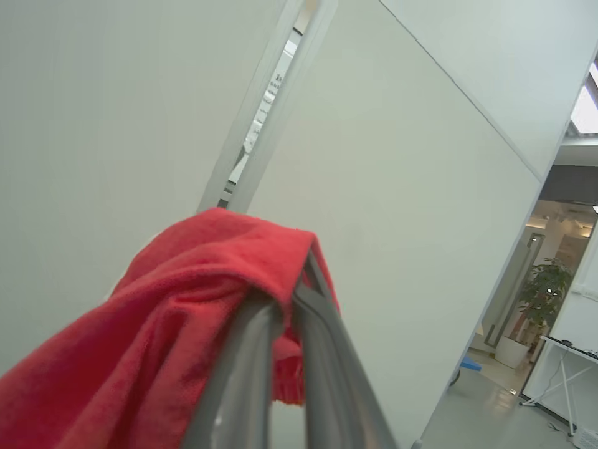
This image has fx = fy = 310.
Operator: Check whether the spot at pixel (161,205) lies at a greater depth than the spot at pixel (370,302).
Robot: no
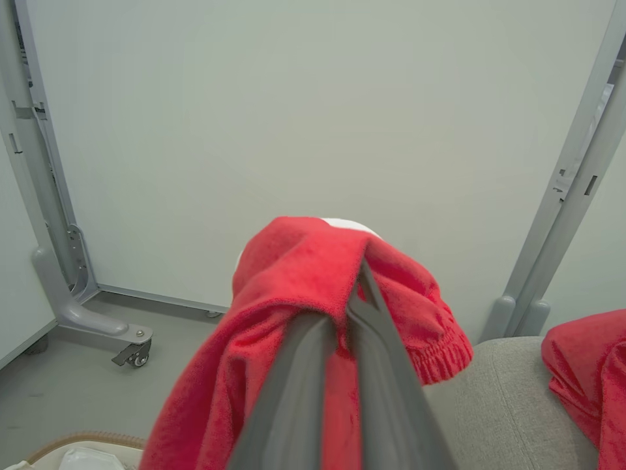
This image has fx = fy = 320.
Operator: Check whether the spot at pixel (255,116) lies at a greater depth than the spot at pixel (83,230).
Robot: no
